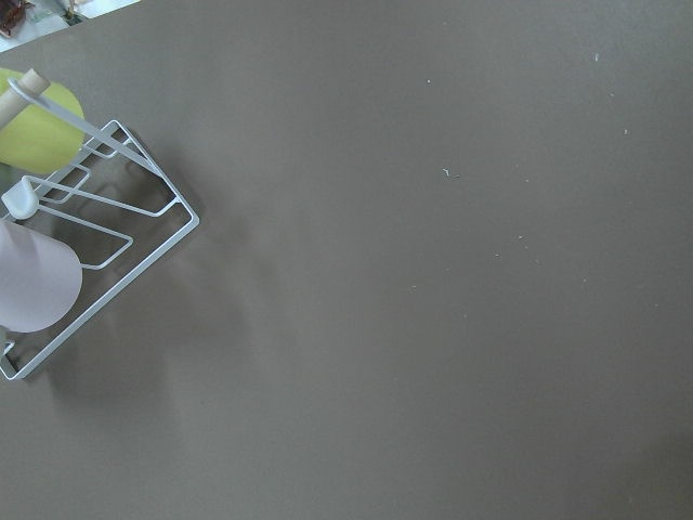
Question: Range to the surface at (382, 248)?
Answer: 445 millimeters

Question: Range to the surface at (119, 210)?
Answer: 478 millimeters

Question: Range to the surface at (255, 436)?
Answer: 437 millimeters

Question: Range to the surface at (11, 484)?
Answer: 459 millimeters

